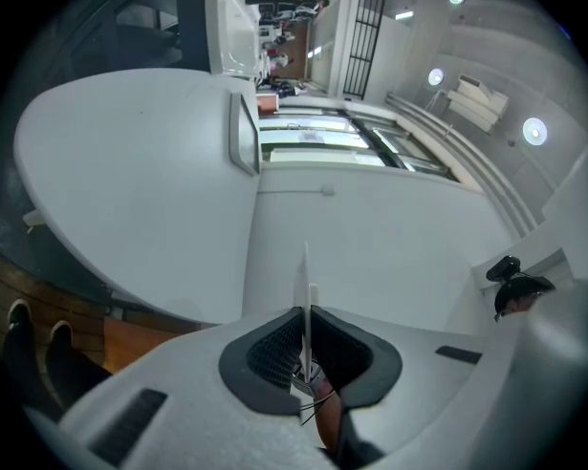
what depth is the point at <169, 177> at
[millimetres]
Close to 194 millimetres.

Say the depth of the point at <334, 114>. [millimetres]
The point at <334, 114> sits about 2999 millimetres away.

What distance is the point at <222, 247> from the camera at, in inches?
I'd say 15.9 inches.

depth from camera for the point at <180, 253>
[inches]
The point at <180, 253> sits about 8.9 inches away.

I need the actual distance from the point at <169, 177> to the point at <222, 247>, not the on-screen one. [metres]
Best guess: 0.249 metres.

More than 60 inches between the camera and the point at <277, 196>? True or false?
False.

